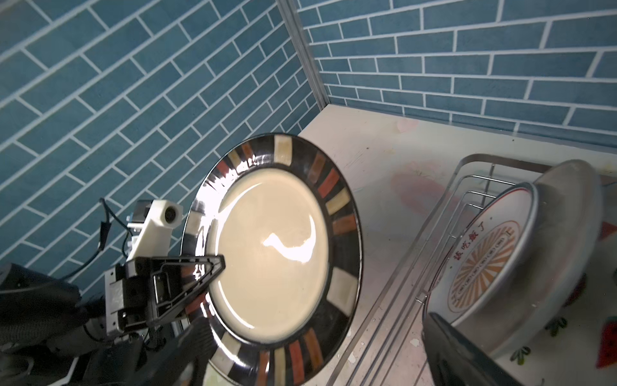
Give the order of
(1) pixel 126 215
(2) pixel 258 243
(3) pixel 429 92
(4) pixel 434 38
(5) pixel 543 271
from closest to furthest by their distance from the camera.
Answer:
(5) pixel 543 271, (2) pixel 258 243, (4) pixel 434 38, (3) pixel 429 92, (1) pixel 126 215

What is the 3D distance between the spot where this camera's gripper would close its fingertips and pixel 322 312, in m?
0.077

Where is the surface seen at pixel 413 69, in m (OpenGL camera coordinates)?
(0.231, 0.287, -0.502)

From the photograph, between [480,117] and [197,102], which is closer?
[480,117]

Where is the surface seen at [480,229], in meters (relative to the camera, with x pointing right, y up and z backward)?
(0.228, -0.035, -0.297)

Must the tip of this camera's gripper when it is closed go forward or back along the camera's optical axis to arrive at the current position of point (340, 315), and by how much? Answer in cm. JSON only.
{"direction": "forward", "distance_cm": 5.9}

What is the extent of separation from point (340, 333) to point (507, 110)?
1.713ft

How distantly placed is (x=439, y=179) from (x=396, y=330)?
278mm

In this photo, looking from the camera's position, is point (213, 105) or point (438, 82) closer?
point (438, 82)

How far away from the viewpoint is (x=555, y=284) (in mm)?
131

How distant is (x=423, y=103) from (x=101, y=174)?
2.567ft

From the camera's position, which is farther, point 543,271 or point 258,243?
point 258,243

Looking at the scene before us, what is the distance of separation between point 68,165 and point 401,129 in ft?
2.470

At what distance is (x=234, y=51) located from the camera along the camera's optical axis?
0.577 metres

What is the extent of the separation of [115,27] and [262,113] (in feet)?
1.154

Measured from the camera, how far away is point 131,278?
0.206 meters

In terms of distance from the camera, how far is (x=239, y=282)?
0.220m

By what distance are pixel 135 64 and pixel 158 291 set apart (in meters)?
0.498

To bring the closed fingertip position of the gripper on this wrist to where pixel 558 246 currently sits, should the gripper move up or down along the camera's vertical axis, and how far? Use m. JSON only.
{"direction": "up", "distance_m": 0.024}

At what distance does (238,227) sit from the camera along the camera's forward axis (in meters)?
0.230

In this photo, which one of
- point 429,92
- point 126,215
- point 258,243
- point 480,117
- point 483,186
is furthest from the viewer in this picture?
point 126,215

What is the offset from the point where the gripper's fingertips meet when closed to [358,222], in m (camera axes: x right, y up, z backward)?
(0.033, 0.037, -0.061)

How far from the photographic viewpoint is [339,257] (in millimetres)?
164

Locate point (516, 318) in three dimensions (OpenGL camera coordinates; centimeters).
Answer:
(13.4, -7.2, -14.2)

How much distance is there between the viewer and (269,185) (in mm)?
213

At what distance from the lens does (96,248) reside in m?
0.537

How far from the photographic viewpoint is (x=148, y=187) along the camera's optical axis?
561mm
